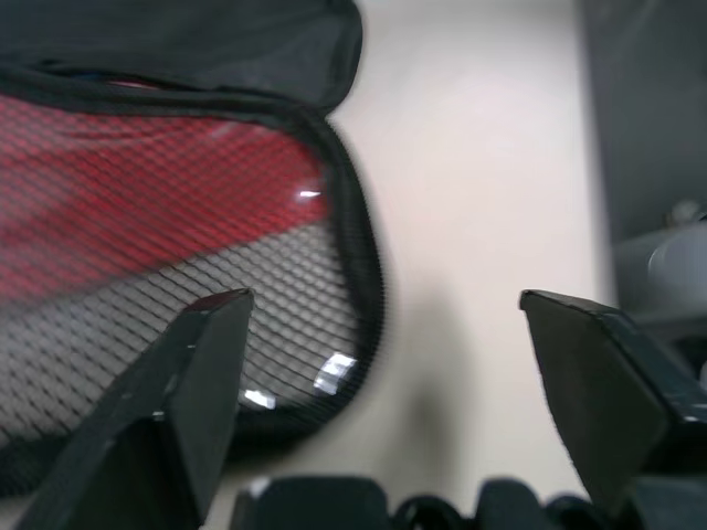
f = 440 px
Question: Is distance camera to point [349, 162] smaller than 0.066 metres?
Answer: no

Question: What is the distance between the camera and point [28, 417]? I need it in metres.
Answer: From where the picture was taken, point [28, 417] is about 0.107 metres away.

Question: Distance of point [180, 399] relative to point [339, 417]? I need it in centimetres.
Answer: A straight line from point [339, 417] to point [180, 399] would be 6.5 centimetres long.

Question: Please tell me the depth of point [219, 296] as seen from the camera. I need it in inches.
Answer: From where the picture was taken, point [219, 296] is about 3.8 inches away.

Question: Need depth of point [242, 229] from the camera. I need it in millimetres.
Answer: Point [242, 229] lies at roughly 144 millimetres from the camera.

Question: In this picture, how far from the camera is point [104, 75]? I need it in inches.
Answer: The distance between the lens and point [104, 75] is 6.3 inches.

